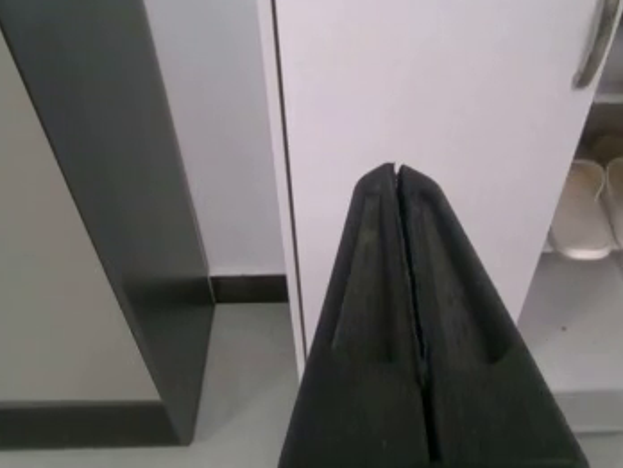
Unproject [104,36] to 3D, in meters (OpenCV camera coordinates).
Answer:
(-0.222, -0.213, 0.638)

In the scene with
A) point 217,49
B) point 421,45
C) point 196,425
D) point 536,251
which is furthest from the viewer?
point 196,425

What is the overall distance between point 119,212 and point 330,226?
247 mm

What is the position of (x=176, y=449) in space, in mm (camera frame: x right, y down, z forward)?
(-219, 349, 983)

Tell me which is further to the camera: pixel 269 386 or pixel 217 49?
pixel 269 386

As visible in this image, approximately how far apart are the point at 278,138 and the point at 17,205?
269 millimetres

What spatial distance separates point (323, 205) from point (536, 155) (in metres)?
0.218

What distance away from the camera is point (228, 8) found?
2.462ft

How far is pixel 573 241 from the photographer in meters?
0.710

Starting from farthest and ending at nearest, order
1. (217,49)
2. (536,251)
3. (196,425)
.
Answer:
(196,425)
(217,49)
(536,251)

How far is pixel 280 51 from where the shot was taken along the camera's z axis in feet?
1.560

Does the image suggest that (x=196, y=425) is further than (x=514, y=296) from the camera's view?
Yes

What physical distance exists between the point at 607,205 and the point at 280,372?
612 millimetres

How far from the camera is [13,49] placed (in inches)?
18.57

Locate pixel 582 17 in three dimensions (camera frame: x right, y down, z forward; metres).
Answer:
(0.214, -0.171, 0.443)

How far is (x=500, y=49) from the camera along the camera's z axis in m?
0.467

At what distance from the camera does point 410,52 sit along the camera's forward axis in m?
0.473

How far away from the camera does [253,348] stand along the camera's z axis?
1.091 metres

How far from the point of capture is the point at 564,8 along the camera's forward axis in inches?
17.27

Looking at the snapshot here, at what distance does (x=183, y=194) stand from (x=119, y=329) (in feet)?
0.897

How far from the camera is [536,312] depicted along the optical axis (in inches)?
36.24

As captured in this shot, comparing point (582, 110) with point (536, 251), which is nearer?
point (582, 110)

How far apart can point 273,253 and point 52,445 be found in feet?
1.545
